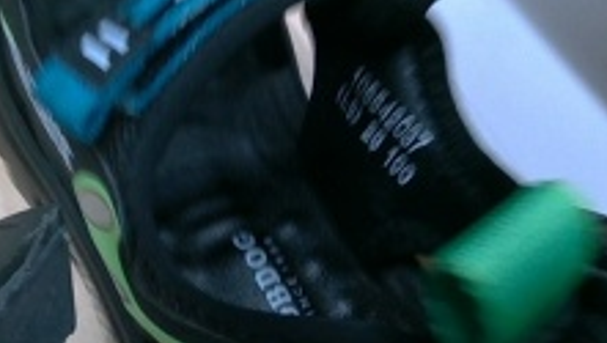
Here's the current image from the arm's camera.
the spot at pixel (x=105, y=212) distance from lens ... 3.4 inches
closest between the spot at pixel (x=569, y=242) and the spot at pixel (x=295, y=185) ... The spot at pixel (x=569, y=242)
distance from camera to the spot at pixel (x=317, y=237) ... 5.4 inches
depth to the spot at pixel (x=495, y=72) ... 7.6 inches
viewer distance to the spot at pixel (x=550, y=160) ... 7.1 inches
depth reading for the spot at pixel (x=251, y=234) ... 5.3 inches
